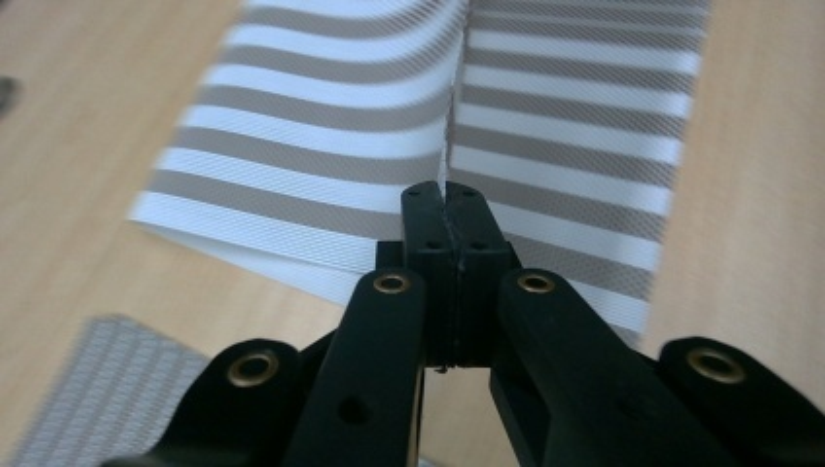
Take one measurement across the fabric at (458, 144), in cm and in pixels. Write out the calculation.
True size ≈ 23.7 cm
Edge pixels: (185, 113), (674, 169)
Apparent size = √((674 - 185)² + (169 - 113)²) = 492 px
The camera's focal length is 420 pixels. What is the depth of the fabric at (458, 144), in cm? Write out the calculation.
Depth = focal length × true size / apparent size = 420 × 23.7 / 492 = 20.2 cm
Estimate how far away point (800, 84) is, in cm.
16.3
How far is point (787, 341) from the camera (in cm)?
13.2
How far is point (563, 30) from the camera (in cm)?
19.8
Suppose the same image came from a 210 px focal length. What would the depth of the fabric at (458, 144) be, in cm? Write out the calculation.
Depth = focal length × true size / apparent size = 210 × 23.7 / 492 = 10.1 cm
